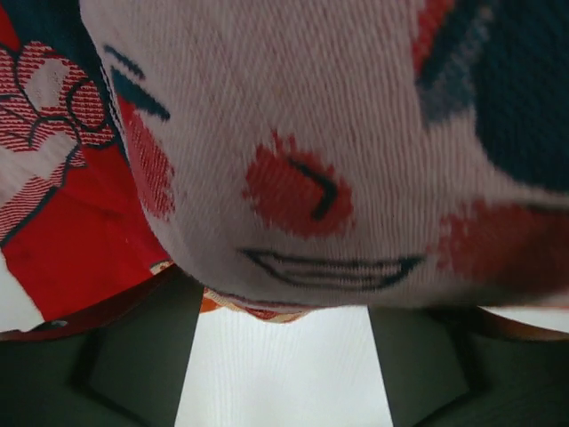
the point at (374,414) vs the point at (424,348) farther: the point at (374,414)
est. distance the point at (391,406) to the point at (374,414): 0.331 metres
the point at (276,377) vs the point at (391,406) closest: the point at (391,406)
depth at the point at (414,359): 0.085 metres
